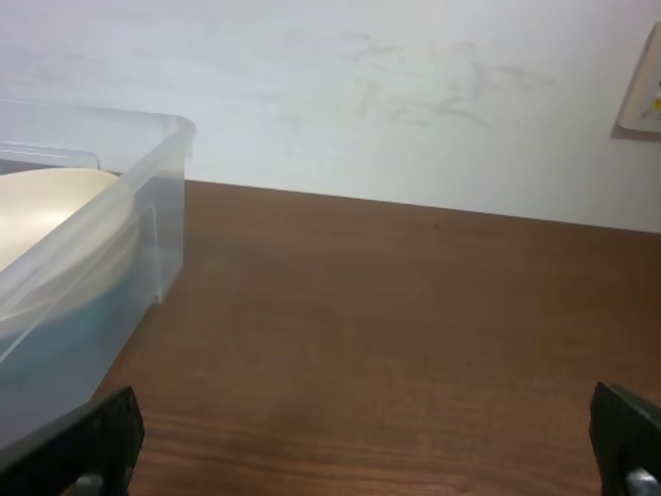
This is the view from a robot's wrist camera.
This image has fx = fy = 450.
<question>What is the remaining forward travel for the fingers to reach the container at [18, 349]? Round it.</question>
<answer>4 inches</answer>
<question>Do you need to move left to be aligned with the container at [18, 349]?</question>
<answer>yes</answer>
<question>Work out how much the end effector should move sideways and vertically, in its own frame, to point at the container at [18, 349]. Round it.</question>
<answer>left: 6 inches / down: 2 inches</answer>
